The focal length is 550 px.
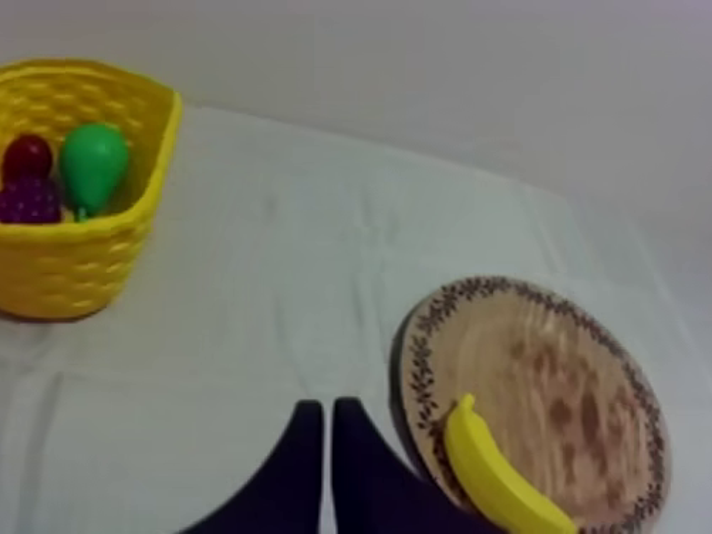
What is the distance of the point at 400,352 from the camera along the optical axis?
0.469 meters

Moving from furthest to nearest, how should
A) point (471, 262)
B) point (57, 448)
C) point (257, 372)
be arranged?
1. point (471, 262)
2. point (257, 372)
3. point (57, 448)

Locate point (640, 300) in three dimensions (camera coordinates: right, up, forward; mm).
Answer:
(356, -41, 620)

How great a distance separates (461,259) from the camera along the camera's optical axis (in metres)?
0.579

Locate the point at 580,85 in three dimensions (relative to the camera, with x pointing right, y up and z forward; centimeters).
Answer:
(29.8, 23.7, 65.4)

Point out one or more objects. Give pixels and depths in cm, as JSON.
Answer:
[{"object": "board", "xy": [562, 378], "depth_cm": 49.5}, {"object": "basket", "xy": [51, 249], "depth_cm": 32.4}, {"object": "banana", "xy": [495, 475], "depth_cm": 37.5}, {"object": "small red fruit", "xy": [27, 154], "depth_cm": 43.6}, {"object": "green pear", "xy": [94, 162], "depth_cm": 43.3}]

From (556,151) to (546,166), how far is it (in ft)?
0.089

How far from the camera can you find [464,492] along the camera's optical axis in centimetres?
38.8

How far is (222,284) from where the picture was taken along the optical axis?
1.552ft

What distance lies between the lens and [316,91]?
651 mm

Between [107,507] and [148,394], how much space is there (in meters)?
0.096

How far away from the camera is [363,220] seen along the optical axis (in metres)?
0.580

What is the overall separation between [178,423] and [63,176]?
24.9cm

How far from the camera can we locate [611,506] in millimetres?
406

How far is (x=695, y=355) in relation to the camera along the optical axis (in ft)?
1.890

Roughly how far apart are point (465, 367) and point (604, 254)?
0.320m

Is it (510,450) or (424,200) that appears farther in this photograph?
(424,200)

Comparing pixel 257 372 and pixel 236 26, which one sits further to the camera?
pixel 236 26
